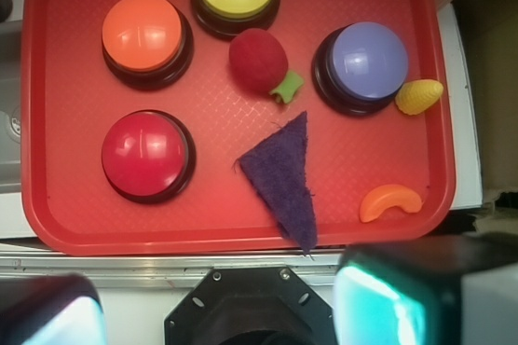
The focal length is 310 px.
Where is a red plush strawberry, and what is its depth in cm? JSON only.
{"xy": [258, 60], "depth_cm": 25.8}
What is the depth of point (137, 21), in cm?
26.0
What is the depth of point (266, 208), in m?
0.290
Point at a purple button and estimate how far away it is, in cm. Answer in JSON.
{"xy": [366, 64], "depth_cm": 26.2}
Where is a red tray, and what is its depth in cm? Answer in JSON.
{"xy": [52, 221], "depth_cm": 28.6}
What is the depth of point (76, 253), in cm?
27.9
